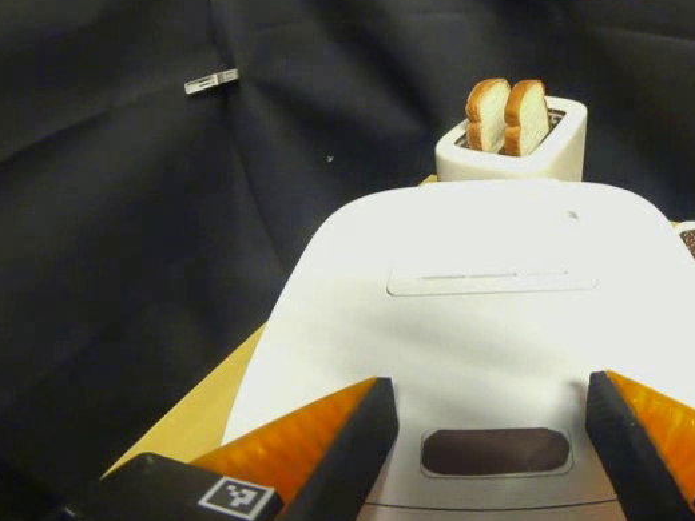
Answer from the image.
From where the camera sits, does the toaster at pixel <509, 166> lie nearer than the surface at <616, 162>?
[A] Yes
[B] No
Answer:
[A]
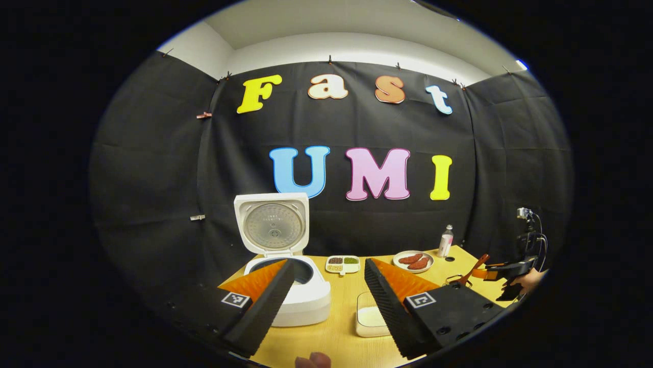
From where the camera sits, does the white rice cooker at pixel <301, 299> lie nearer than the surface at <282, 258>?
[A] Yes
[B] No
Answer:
[A]
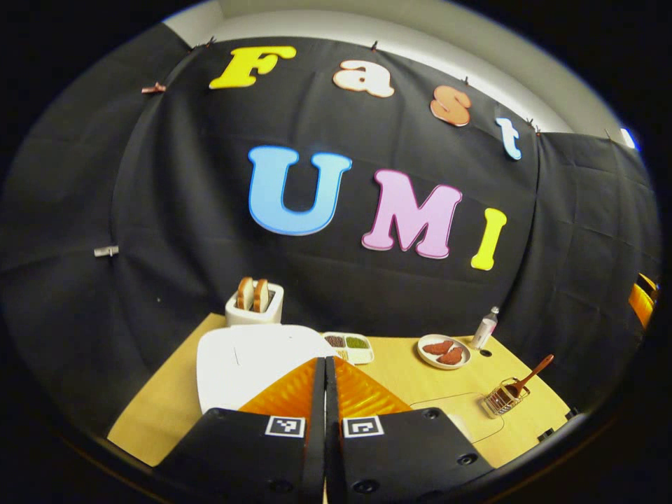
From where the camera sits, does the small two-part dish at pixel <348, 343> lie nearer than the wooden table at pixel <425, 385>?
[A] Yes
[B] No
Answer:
[B]
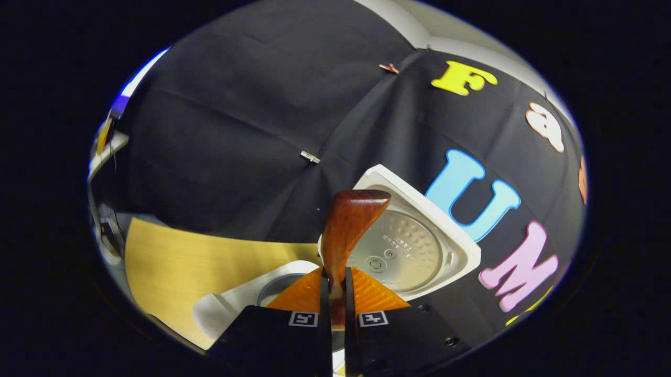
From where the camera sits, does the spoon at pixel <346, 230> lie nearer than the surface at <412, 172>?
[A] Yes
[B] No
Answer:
[A]
